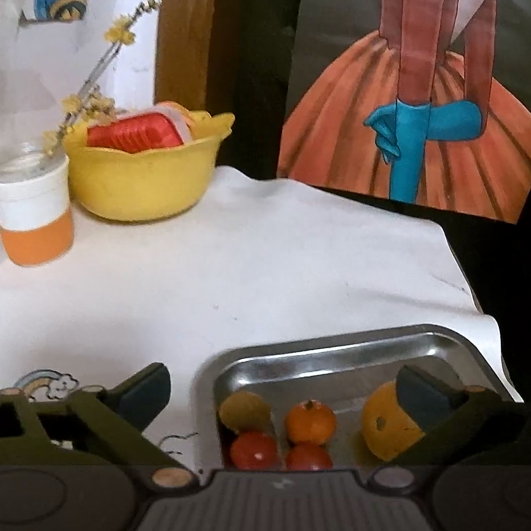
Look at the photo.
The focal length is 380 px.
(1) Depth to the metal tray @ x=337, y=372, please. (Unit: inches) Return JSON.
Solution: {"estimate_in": 9.9}
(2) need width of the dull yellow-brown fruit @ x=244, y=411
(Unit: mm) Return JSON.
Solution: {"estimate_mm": 29}
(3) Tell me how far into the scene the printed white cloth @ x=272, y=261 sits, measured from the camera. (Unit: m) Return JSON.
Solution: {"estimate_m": 0.367}
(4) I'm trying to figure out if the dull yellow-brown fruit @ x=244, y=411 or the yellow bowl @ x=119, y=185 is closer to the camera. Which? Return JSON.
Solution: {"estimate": "dull yellow-brown fruit"}
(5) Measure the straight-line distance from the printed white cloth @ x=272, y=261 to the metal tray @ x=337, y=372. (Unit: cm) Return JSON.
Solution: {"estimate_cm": 14.8}
